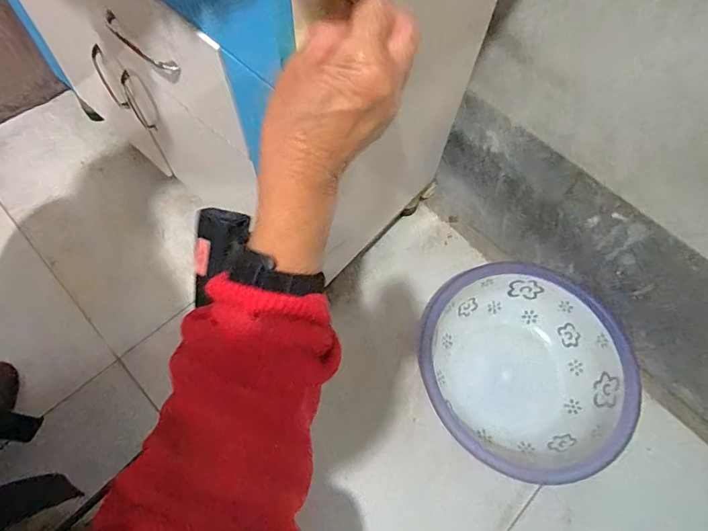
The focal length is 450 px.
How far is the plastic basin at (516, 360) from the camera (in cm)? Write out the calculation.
Opposite edges: (420, 372), (640, 374)
Actual size ≈ 35.3 cm
Size in pixels = sqrt((640 - 420)^2 + (374 - 372)^2) = 220 px
Depth = focal length * actual size / size in pixels = 450 * 35.3 / 220 = 72.2 cm
